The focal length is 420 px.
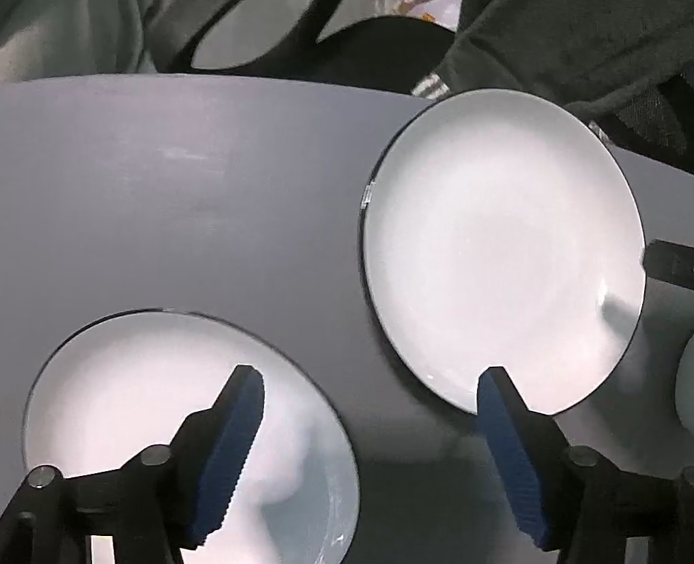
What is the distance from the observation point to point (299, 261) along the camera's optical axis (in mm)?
204

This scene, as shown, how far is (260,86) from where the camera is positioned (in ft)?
0.67

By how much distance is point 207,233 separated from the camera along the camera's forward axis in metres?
0.20

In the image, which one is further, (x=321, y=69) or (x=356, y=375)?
(x=321, y=69)

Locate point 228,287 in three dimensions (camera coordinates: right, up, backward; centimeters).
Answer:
(-5.8, -0.3, -19.8)

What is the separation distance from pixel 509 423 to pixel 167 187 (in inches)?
7.32

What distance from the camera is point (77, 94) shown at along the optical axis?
187 millimetres

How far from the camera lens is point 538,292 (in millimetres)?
214

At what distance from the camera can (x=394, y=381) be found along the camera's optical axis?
0.21 metres

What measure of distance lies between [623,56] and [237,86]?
0.39m

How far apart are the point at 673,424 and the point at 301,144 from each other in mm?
338

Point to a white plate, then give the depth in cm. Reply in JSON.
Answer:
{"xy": [132, 418], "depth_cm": 18.5}

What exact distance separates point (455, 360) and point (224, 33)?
3.237 feet

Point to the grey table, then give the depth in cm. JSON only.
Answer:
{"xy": [153, 214], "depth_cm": 19.3}

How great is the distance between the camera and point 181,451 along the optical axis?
3.07 inches

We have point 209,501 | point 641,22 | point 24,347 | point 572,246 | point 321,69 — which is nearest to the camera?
point 209,501

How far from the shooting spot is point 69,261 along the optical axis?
0.18 m

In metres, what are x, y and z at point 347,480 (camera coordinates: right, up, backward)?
(-0.001, -0.098, -0.189)

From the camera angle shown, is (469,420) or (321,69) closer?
(469,420)
